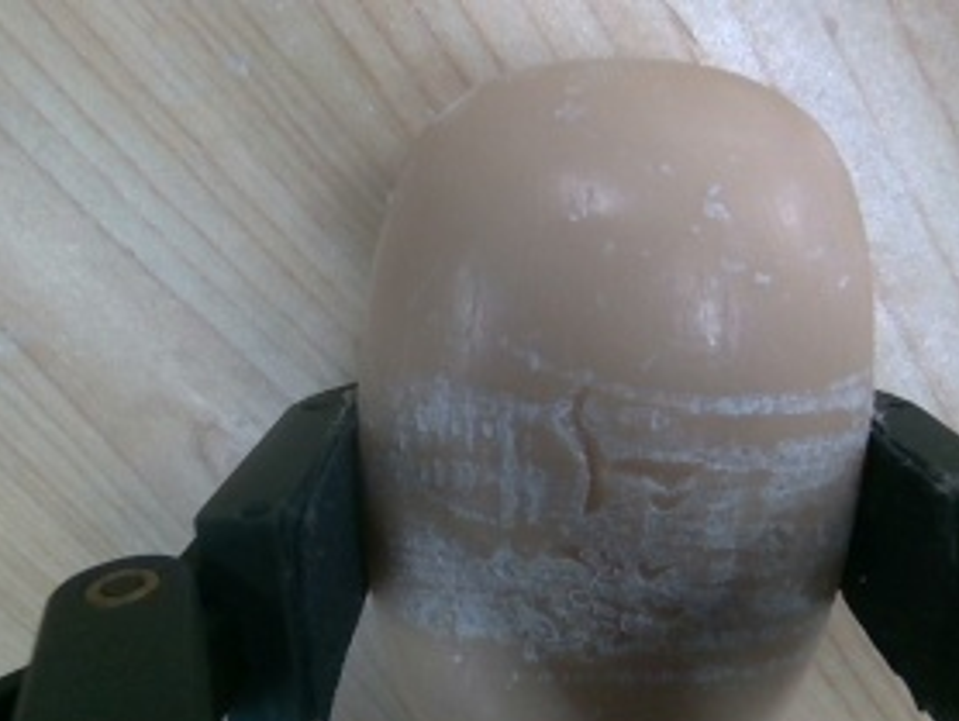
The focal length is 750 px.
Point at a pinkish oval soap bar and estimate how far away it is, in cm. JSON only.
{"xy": [612, 405], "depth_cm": 6.2}
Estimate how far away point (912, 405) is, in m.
0.095
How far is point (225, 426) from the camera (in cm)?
10.2
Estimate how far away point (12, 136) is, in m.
0.091
